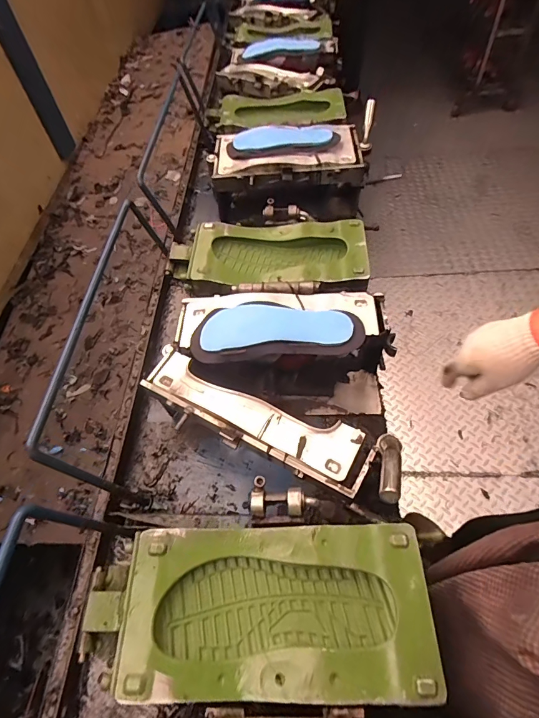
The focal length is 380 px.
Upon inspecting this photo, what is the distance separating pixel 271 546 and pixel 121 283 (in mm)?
908

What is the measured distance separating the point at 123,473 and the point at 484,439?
1.244m

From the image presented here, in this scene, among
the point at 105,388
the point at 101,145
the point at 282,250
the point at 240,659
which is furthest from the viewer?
the point at 101,145

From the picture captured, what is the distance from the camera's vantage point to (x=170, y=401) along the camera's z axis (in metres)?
0.596

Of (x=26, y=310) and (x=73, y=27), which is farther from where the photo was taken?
(x=73, y=27)

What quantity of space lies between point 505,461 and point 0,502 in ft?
4.923

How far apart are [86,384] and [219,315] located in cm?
50.6

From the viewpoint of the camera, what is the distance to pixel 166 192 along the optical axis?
1.308 meters

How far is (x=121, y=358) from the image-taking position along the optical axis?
97.3cm

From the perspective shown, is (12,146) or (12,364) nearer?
(12,364)

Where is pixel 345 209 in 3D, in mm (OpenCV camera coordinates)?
(221, -433, 1100)

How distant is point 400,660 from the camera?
39.1cm

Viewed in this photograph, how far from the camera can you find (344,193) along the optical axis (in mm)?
1077

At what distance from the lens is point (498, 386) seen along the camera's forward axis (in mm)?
470

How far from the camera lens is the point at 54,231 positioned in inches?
51.35

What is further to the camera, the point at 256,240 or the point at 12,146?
the point at 12,146

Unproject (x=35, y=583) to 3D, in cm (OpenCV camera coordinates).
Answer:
(-73.8, 70.8, 118.0)

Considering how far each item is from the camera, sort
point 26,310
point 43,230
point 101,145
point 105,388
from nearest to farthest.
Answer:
1. point 105,388
2. point 26,310
3. point 43,230
4. point 101,145

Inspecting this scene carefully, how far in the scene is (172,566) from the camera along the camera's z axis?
458 millimetres

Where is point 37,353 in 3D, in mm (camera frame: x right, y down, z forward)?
(-639, -15, 1034)

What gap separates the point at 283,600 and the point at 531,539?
30.4cm

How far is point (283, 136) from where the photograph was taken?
993 millimetres

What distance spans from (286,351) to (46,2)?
177.2 cm
